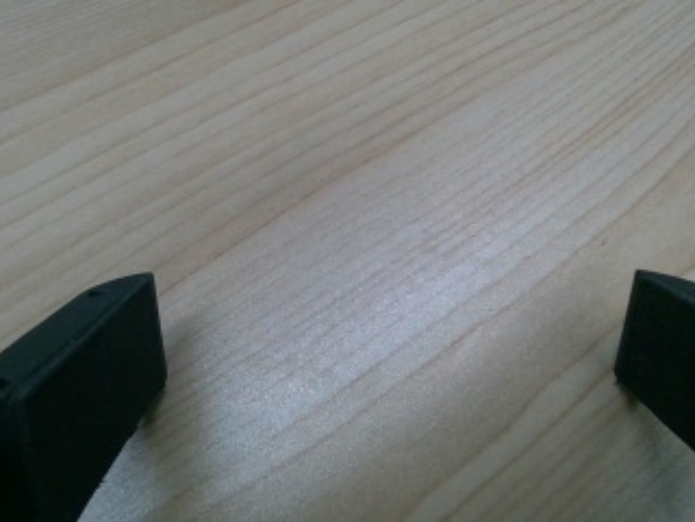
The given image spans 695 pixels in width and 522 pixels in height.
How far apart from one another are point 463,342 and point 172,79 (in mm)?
142

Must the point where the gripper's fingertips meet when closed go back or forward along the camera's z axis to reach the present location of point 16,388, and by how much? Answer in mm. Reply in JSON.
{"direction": "back", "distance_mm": 57}

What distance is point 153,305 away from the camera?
0.091m

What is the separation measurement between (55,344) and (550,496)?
11.1cm

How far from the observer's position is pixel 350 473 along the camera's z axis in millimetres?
115

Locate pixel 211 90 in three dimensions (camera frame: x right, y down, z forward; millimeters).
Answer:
(-50, -63, 174)

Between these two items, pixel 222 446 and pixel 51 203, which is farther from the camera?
pixel 51 203

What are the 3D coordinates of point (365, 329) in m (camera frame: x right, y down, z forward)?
(0.005, 0.019, 0.132)

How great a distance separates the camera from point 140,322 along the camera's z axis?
3.35 inches

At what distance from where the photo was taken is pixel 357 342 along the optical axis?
13.0 cm

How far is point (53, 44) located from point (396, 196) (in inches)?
6.00

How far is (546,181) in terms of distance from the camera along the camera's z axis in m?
0.155

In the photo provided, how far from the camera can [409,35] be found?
18.8cm

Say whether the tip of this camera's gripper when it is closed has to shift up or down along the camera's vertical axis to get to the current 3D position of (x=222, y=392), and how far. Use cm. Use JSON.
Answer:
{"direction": "down", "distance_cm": 2.7}

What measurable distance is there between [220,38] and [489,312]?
0.479 ft

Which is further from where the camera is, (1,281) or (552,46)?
(552,46)

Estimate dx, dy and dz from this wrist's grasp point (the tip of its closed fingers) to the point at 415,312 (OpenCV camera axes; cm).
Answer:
(1.2, 0.7, 2.1)

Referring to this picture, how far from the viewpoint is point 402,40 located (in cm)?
18.6

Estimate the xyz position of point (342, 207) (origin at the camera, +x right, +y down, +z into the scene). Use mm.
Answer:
(-2, -17, 150)

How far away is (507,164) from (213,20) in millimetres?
130

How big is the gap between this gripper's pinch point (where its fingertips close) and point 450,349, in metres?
0.031

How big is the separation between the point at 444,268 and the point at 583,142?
72 millimetres

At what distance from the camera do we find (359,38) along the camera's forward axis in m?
0.185

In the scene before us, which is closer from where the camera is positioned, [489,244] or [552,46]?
[489,244]

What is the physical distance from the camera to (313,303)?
0.444 ft
